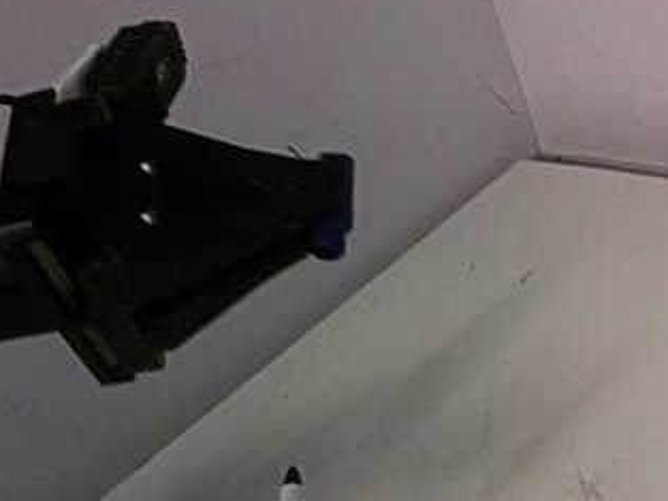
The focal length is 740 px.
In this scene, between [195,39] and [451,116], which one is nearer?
[195,39]

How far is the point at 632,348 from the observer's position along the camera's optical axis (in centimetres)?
50.3

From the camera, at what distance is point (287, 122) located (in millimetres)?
687

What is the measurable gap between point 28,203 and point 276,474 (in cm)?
38.9

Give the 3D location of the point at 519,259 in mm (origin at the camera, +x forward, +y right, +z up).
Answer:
(664, 170, -6)

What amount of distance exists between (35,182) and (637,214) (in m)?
0.579

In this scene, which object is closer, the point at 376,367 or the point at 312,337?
the point at 376,367

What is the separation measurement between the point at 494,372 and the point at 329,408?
137 millimetres

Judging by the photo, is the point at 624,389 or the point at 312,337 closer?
the point at 624,389

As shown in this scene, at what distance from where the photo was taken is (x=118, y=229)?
21.8 cm

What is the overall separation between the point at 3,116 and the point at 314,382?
1.118 ft

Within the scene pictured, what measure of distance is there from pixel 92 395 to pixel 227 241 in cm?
43.1

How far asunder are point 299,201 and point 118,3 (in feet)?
1.382

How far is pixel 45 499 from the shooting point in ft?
1.931

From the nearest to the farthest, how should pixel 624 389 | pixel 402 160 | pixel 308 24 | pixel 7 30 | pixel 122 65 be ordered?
pixel 122 65, pixel 624 389, pixel 7 30, pixel 308 24, pixel 402 160

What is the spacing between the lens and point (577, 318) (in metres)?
0.559

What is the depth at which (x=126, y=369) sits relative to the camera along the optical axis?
0.260m

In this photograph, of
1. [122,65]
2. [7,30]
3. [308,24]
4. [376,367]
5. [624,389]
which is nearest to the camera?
[122,65]

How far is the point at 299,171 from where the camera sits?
0.243m

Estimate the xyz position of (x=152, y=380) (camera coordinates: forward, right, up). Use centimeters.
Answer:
(63.7, -16.3, -11.5)

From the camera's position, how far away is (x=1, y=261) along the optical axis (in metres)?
0.221

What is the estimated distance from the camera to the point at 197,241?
225mm

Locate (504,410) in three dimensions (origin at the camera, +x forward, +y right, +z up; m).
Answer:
(0.505, 0.122, -0.111)
